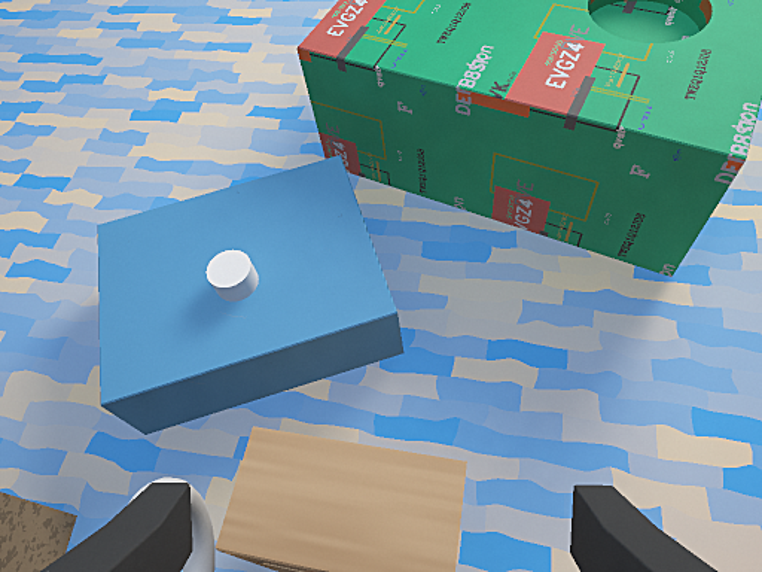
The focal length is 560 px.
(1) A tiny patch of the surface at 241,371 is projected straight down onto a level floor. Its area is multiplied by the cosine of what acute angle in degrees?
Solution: 90
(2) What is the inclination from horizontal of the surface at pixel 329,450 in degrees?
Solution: 0
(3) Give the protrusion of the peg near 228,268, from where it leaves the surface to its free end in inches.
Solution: 0.4
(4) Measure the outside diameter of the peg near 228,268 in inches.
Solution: 0.7
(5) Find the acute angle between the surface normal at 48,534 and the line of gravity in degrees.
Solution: 90
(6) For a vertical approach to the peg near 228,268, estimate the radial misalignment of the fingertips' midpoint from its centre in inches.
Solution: 4.4
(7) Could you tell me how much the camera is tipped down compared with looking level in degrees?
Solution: 58
